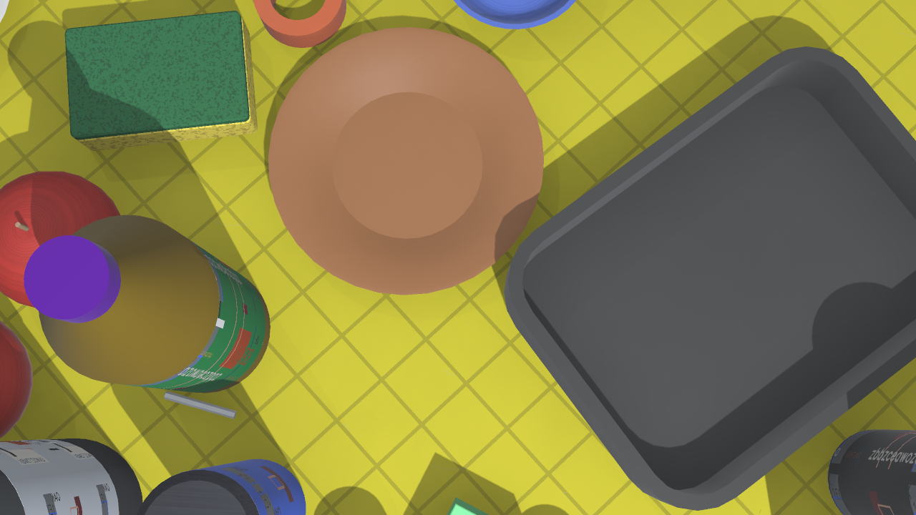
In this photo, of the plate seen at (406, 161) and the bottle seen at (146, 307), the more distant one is the plate.
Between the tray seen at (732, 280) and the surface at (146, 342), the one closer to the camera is the surface at (146, 342).
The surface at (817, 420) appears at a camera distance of 20.3 in.
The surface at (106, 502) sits 19.6 in from the camera.
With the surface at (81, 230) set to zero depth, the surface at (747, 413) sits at 5.2 in.
